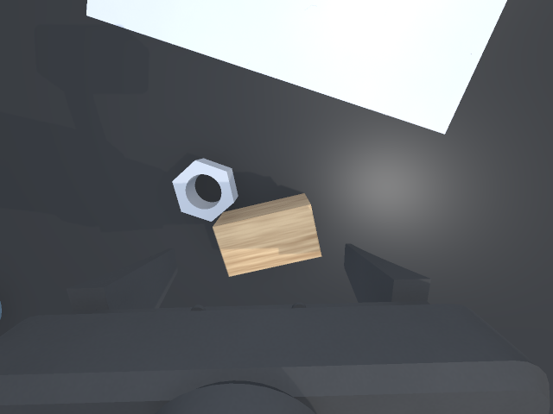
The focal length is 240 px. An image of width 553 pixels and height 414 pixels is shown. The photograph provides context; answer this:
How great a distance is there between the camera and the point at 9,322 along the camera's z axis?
0.714ft

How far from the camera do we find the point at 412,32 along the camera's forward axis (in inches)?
6.22

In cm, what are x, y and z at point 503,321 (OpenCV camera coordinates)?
(21.1, 10.7, 22.1)

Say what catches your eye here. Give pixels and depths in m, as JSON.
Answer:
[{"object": "block", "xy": [267, 235], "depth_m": 0.158}, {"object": "nut", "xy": [193, 199], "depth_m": 0.175}]

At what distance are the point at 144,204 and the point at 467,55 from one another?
0.844 feet

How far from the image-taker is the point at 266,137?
0.577 feet

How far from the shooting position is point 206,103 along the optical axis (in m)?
0.17

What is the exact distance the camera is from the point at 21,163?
179 mm

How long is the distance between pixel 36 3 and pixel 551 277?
0.45 metres

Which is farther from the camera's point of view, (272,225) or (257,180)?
(257,180)

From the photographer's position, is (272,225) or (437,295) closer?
(272,225)

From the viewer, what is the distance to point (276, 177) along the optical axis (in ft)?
0.60

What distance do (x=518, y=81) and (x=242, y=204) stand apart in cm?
21.6

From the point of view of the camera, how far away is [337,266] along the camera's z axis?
20.5cm

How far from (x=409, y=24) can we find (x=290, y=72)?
0.273 ft

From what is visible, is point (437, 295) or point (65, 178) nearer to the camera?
point (65, 178)

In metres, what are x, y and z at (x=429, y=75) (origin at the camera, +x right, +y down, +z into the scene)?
(0.107, -0.092, 0.165)

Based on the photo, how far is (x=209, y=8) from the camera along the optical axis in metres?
0.15
